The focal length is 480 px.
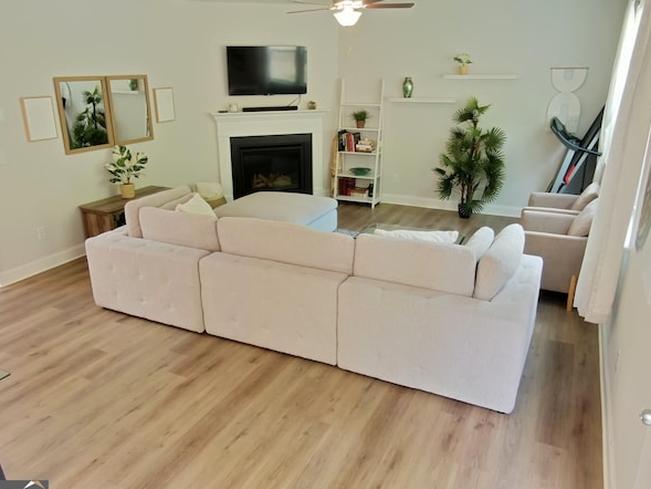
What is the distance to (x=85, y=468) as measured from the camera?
2266 mm

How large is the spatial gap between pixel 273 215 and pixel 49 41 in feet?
8.45

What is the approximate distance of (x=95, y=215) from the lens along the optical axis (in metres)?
4.74

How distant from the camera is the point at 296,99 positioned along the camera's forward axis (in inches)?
262

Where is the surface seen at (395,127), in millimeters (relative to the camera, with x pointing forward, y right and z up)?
(6670, 967, 1621)

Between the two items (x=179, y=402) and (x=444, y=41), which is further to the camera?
(x=444, y=41)

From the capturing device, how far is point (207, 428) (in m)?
2.53

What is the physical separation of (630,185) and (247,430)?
2382 mm

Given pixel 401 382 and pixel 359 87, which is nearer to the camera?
pixel 401 382

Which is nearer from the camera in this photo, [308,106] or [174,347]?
[174,347]

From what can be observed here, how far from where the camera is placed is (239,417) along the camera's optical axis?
2.62 m

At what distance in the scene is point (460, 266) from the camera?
2646 millimetres

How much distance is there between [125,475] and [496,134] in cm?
539

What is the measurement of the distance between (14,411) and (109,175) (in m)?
3.03

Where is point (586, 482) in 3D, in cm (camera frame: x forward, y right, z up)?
(218, 117, -107)

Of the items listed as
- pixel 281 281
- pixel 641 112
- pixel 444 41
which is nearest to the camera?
pixel 641 112

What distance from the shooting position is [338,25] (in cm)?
661

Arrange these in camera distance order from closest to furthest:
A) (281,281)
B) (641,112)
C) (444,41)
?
1. (641,112)
2. (281,281)
3. (444,41)

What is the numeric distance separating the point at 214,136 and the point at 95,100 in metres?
1.69

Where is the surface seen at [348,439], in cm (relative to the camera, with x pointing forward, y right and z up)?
(245, 12, -99)

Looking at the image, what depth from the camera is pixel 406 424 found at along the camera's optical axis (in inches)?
101

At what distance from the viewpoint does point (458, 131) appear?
6195mm

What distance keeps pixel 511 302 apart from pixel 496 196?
13.2ft
